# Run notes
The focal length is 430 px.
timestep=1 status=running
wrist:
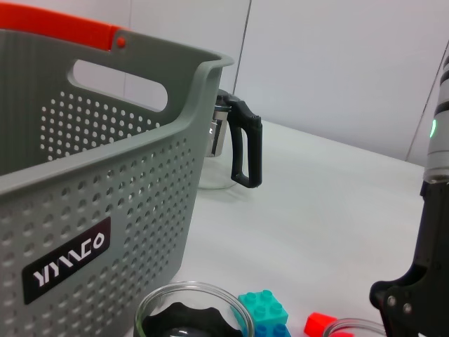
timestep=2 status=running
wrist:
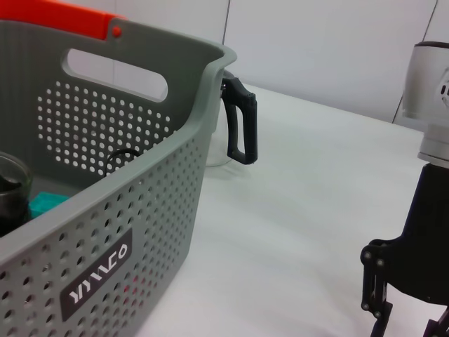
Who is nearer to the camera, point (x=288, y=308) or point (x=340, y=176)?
point (x=288, y=308)
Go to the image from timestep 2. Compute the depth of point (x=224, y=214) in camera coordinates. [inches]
19.2
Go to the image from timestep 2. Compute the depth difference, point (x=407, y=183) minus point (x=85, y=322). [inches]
16.0
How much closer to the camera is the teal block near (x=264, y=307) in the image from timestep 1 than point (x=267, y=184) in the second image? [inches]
8.5
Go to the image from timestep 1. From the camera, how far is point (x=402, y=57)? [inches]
32.9
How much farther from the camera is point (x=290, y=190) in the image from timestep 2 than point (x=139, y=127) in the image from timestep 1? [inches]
6.2
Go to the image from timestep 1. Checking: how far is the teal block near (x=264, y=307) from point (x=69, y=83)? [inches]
10.9
